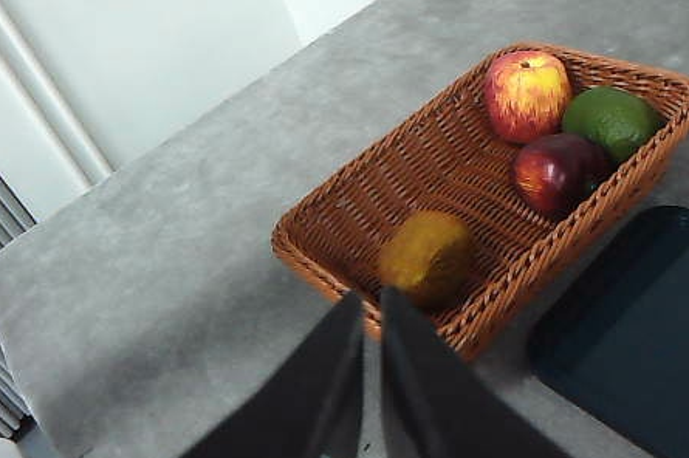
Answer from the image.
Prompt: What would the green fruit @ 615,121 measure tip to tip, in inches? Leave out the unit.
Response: 2.5

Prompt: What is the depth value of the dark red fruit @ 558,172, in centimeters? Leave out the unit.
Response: 47.2

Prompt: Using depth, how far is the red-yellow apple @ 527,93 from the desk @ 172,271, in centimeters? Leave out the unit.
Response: 33.9

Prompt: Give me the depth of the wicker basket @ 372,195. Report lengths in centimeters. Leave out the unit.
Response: 55.6

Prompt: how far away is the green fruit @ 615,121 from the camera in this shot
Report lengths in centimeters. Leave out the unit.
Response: 49.0

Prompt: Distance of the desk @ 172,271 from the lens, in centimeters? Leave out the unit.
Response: 61.3

